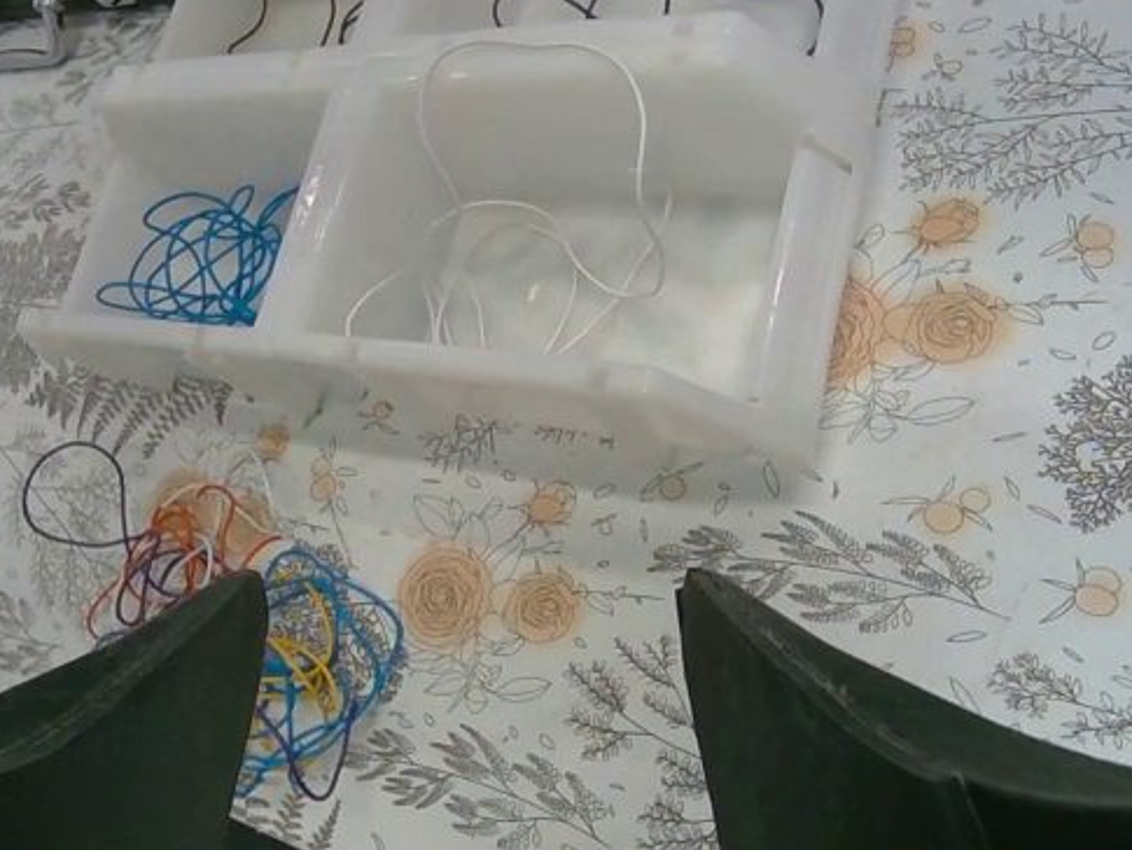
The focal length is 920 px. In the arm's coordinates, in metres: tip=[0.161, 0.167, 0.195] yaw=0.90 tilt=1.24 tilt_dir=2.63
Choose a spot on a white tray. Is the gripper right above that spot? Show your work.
White tray: pixel (762, 127)
Spot straight below the gripper: (704, 698)
Error right in the picture ≈ 0.043 m
Error up in the picture ≈ 0.179 m
Picture right, in the arm's axes = (cos(yaw), sin(yaw)) = (cos(0.90), sin(0.90)) = (0.622, 0.783)
Picture up, in the arm's axes = (-sin(yaw), cos(yaw)) = (-0.783, 0.622)
Move = error right * picture right + error up * picture up = 0.043 * (0.622, 0.783) + 0.179 * (-0.783, 0.622) = (-0.113, 0.145) m
Goal = tip + move = (0.161, 0.167) + (-0.113, 0.145) = (0.048, 0.312) m
Length of the move = sqrt((-0.113)^2 + 0.145^2) = 0.184 m
Lined up (within 0.02 m)? 0.184 >= 0.02, so no
